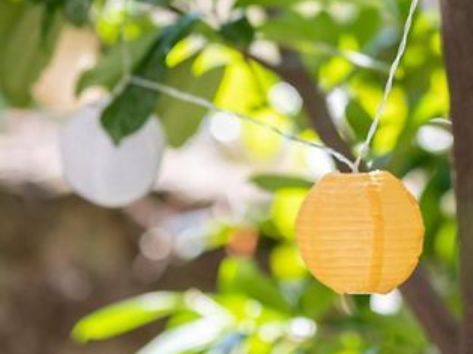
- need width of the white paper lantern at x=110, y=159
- 75 mm.
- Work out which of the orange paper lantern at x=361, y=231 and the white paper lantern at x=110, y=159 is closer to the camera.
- The orange paper lantern.
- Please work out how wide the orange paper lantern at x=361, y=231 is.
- 72 mm.
